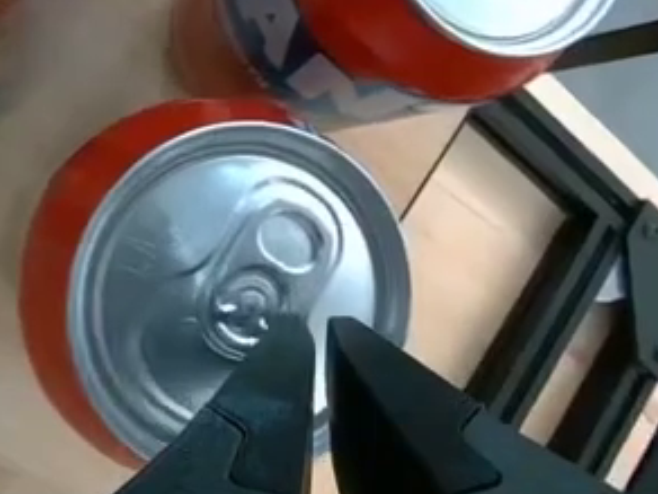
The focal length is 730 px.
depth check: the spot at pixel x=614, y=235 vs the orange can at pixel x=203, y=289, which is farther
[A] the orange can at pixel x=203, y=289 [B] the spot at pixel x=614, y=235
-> B
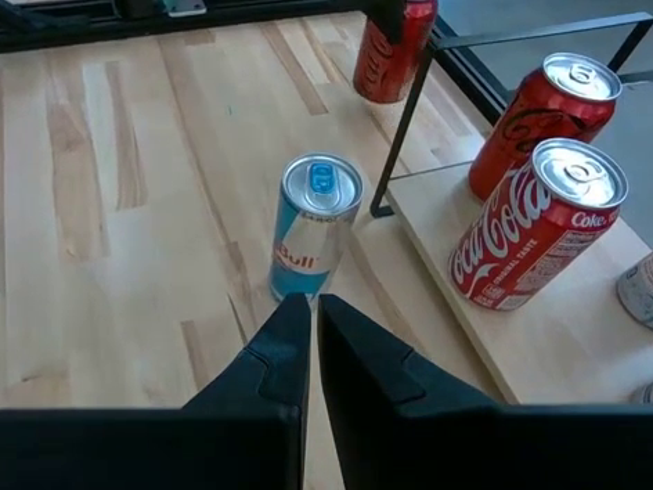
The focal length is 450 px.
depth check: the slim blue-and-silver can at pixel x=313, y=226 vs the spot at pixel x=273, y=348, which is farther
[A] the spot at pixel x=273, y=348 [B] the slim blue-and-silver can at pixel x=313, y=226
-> B
